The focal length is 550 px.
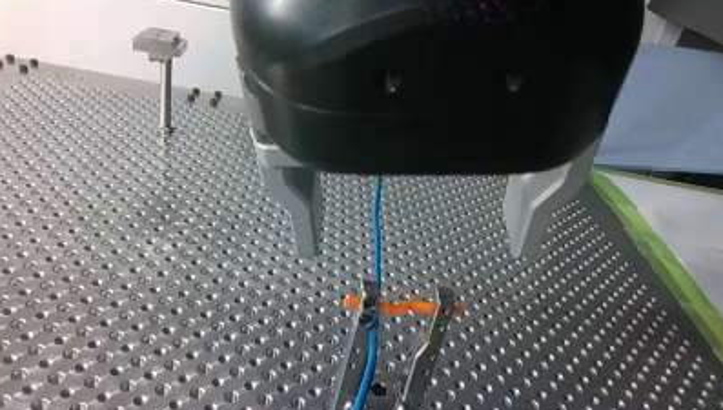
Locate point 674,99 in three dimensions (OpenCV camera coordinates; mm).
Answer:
(584, -197, 1027)

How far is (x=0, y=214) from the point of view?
45.0 centimetres

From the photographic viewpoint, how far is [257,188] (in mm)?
570

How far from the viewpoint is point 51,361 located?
334mm

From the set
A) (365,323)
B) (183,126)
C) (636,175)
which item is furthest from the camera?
(636,175)

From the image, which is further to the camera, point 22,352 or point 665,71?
point 665,71

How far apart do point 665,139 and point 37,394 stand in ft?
3.11

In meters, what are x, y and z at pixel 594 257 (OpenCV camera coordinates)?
(0.245, 0.056, 0.578)

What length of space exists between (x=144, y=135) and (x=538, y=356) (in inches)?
18.59

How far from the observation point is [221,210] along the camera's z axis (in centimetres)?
52.0

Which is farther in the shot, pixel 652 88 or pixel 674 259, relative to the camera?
pixel 652 88

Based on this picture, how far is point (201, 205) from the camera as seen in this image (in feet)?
1.71

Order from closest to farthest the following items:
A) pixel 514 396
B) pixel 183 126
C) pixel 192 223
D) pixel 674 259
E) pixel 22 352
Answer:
pixel 22 352 → pixel 514 396 → pixel 192 223 → pixel 674 259 → pixel 183 126

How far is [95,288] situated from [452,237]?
1.062ft

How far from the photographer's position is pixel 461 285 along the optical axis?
1.588ft

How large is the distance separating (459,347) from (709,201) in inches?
23.60

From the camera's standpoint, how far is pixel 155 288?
0.41 meters

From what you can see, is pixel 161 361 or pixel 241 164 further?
pixel 241 164

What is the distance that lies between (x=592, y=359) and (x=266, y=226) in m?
0.30

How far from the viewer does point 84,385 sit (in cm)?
32.3

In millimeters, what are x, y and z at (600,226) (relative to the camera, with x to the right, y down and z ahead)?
(281, 26, 647)

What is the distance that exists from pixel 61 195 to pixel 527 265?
43.2cm

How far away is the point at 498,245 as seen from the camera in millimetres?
562
